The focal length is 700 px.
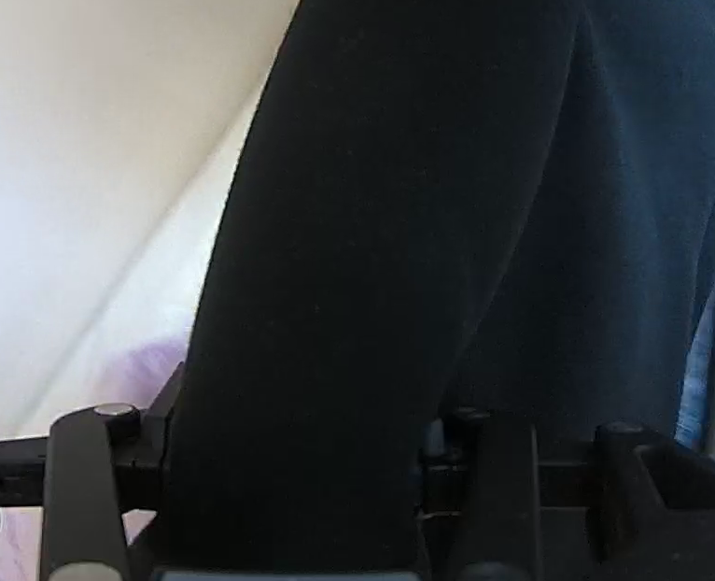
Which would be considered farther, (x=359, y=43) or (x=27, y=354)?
(x=27, y=354)

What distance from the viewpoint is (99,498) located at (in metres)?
0.078

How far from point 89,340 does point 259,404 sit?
3.328 ft

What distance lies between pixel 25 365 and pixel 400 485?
116.2cm

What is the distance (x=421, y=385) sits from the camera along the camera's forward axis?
105 mm

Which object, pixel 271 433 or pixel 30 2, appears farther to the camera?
pixel 30 2

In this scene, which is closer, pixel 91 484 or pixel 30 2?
pixel 91 484

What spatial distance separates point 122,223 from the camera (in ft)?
3.357

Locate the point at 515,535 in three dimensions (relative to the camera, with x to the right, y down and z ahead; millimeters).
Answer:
(18, 28, 74)

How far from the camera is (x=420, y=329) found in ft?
0.344

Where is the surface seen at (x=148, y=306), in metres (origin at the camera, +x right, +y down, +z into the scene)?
(-0.277, 0.025, 0.896)

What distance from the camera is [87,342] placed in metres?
1.022

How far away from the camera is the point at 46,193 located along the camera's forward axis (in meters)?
0.950

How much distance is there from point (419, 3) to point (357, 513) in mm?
81

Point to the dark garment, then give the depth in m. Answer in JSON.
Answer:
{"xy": [444, 141], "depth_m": 0.105}

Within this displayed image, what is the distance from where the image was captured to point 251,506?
10.1cm

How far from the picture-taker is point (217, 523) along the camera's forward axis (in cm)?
10.1

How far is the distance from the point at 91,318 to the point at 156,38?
463 mm
